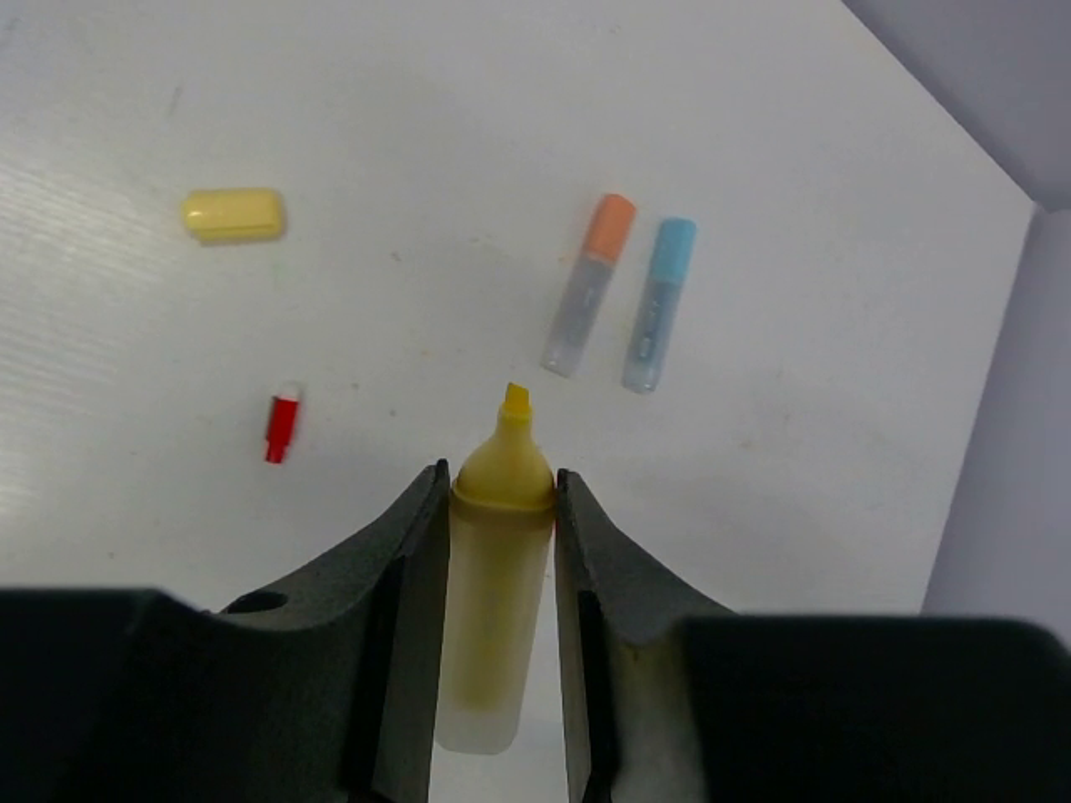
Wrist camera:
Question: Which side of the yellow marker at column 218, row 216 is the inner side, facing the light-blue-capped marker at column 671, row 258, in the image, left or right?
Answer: Right.

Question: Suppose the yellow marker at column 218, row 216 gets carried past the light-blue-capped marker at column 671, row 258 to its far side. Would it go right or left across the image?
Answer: Right.

